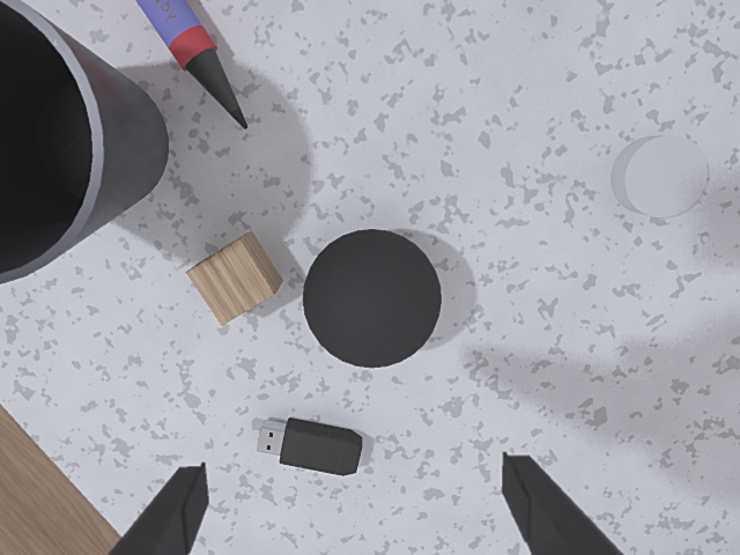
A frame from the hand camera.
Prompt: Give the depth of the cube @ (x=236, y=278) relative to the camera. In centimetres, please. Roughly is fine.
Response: 24 cm

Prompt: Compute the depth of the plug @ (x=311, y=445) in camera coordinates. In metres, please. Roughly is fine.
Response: 0.27 m

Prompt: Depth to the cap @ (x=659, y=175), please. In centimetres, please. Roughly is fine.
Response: 24 cm

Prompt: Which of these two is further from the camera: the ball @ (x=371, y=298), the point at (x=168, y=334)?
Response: The point at (x=168, y=334)

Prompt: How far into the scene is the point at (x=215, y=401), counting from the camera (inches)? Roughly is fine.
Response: 11 in

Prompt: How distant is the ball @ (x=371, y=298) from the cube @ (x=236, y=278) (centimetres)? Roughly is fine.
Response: 6 cm

